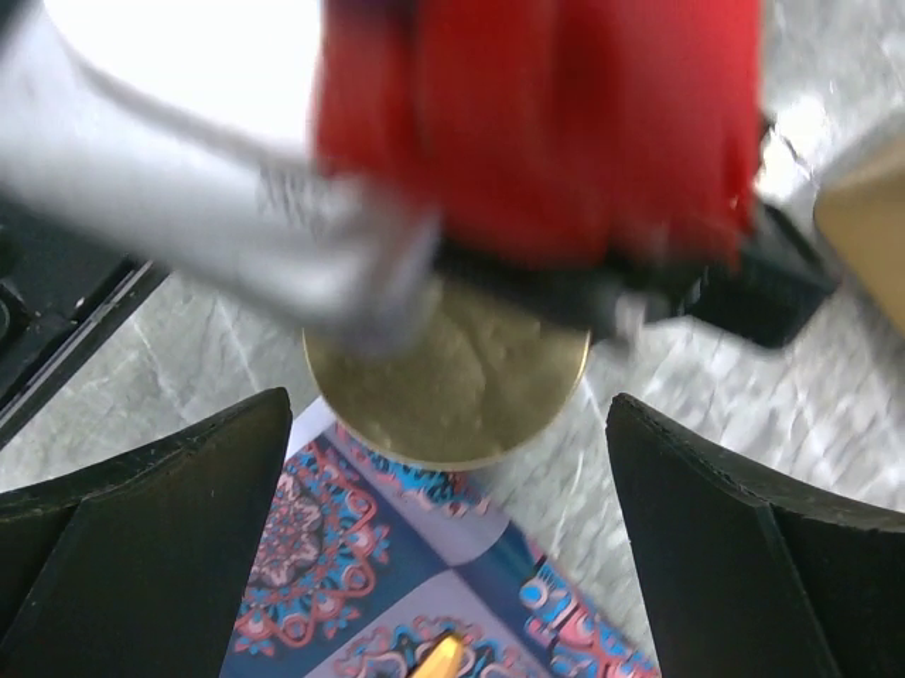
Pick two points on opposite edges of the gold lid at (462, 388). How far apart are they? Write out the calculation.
Real size ≈ 4.4 cm
Endpoints: (435, 313), (490, 463)
Size in the image = √((490 − 435)² + (463 − 313)²) = 160 px
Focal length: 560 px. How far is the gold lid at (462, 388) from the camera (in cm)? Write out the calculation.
Depth = focal length × real size ÷ size in the image = 560 × 4.4 ÷ 160 = 15.4 cm
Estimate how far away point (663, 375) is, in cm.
22.1
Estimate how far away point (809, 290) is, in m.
0.091
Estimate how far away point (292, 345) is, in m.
0.226
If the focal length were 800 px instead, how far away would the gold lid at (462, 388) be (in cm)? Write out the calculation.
Depth = focal length × real size ÷ size in the image = 800 × 4.4 ÷ 160 = 22.0 cm
